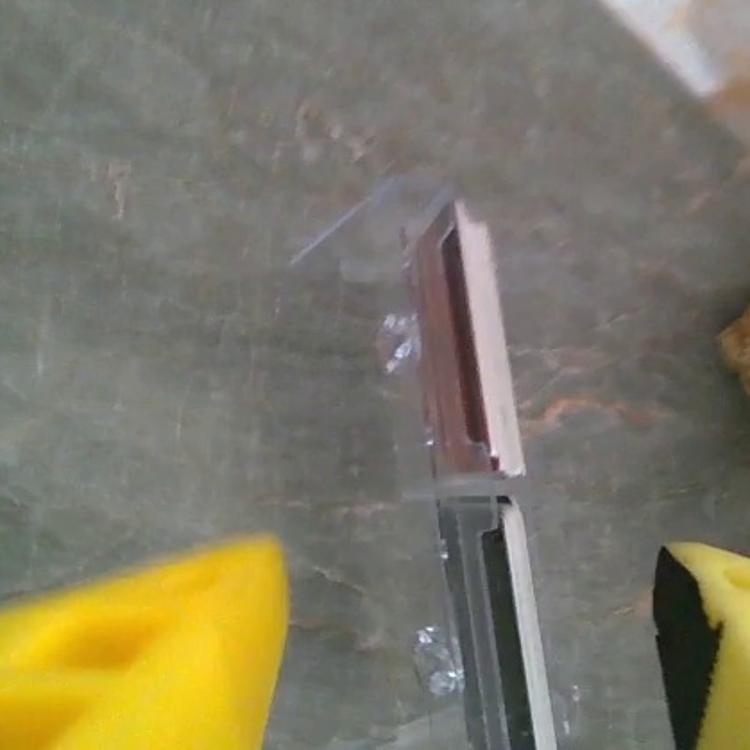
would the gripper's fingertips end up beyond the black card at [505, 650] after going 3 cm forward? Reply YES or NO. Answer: NO
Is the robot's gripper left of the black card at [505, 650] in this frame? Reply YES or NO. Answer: YES
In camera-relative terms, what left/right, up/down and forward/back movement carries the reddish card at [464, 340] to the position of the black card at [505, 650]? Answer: 1.3 cm right, then 9.6 cm down, then 1.4 cm back
